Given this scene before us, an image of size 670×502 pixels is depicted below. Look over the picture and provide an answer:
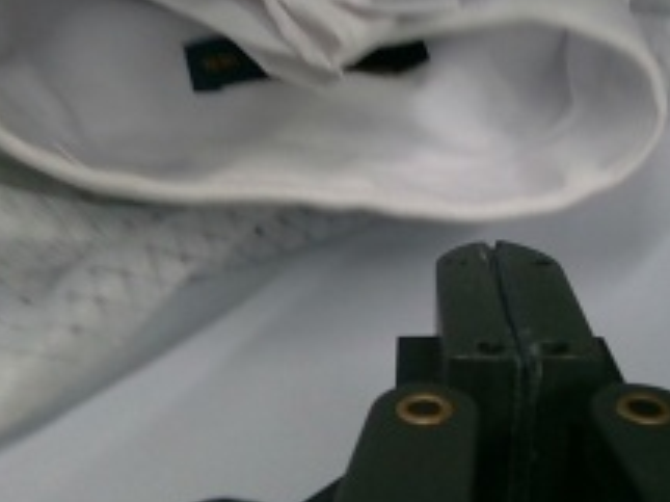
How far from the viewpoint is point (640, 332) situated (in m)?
0.141

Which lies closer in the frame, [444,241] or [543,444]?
[543,444]

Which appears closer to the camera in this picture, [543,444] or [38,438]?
[543,444]

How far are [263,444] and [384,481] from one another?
7.5 centimetres

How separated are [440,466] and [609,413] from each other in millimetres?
18

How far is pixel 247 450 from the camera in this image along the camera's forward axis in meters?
0.129

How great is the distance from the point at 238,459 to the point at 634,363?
0.083 m

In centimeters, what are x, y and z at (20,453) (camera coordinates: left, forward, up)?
(5.7, 13.1, -3.7)

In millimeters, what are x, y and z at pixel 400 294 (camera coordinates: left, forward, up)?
(-14, 142, -9)

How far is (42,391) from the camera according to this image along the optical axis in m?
0.132

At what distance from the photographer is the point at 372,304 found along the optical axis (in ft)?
0.466

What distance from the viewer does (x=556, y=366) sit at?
7.1 centimetres

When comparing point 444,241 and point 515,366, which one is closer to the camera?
point 515,366

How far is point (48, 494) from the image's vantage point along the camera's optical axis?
126mm

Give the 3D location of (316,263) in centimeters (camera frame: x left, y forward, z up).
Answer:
(0.4, 15.1, -0.3)

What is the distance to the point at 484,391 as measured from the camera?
74 mm

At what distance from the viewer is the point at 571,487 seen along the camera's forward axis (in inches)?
2.86

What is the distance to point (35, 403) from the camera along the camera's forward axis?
0.134 m

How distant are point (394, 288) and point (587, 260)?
48mm

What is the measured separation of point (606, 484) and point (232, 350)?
9.2 centimetres

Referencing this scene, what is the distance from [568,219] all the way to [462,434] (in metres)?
0.107
